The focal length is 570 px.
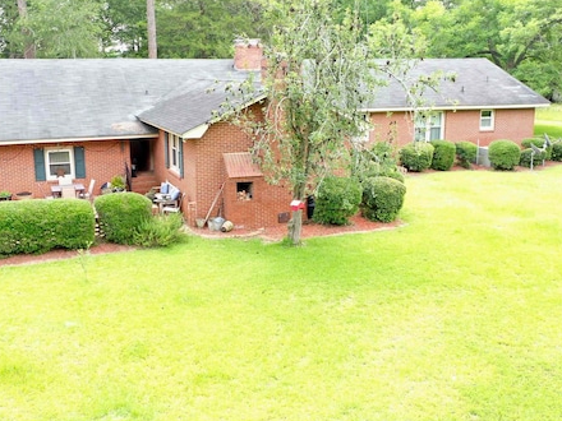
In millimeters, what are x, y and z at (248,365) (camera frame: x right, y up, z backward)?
(-451, -2144, -7914)

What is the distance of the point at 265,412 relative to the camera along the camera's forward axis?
22.4ft

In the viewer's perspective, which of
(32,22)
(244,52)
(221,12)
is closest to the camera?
(244,52)

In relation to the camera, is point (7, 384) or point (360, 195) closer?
point (7, 384)

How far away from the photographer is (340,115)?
472 inches

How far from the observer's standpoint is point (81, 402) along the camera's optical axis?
6.98 meters

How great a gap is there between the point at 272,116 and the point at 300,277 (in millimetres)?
4440

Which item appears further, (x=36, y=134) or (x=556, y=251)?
(x=36, y=134)

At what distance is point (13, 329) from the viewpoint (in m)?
8.90

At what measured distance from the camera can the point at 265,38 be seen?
3926 centimetres

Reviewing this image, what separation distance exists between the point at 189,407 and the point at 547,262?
28.3 feet

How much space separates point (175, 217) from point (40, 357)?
6.10 metres

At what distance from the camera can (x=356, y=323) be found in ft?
30.4

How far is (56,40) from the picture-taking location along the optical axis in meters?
33.7

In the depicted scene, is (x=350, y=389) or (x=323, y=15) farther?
(x=323, y=15)

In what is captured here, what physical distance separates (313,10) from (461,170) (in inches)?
579

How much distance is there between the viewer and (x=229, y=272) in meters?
11.5

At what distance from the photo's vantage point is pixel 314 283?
35.8 ft

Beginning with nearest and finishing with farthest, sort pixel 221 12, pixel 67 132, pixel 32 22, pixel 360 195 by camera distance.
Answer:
pixel 360 195 < pixel 67 132 < pixel 32 22 < pixel 221 12

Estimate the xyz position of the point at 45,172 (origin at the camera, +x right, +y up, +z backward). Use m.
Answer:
(-7.38, 1.18, -17.82)

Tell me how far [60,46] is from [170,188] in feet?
68.2

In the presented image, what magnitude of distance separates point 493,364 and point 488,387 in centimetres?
68

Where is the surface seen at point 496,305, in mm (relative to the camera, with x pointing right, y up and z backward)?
(3743, -1655, -10031)
